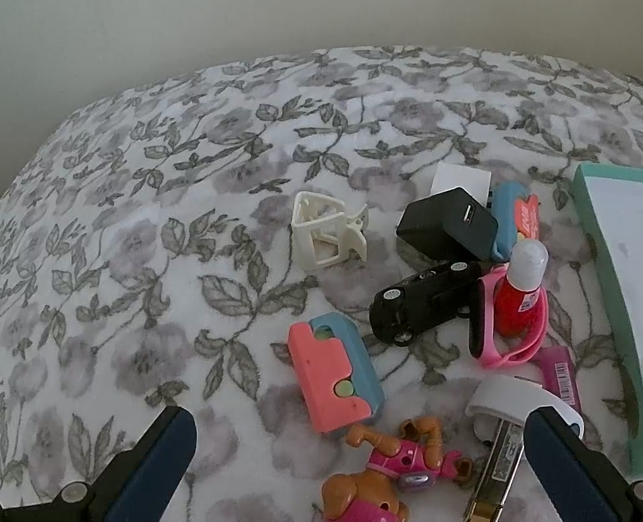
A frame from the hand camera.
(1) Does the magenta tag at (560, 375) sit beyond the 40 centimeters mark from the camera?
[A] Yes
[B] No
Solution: B
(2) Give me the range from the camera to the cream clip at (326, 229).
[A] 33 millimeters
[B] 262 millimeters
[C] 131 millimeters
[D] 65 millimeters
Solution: B
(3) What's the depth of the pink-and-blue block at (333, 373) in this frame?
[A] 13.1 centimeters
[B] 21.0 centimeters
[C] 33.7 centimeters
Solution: B
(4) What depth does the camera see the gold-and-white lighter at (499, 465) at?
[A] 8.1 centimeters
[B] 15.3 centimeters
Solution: B
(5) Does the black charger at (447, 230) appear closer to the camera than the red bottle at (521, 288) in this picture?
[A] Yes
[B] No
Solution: B
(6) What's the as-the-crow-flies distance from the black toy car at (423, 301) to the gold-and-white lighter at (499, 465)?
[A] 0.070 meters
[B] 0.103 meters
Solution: B
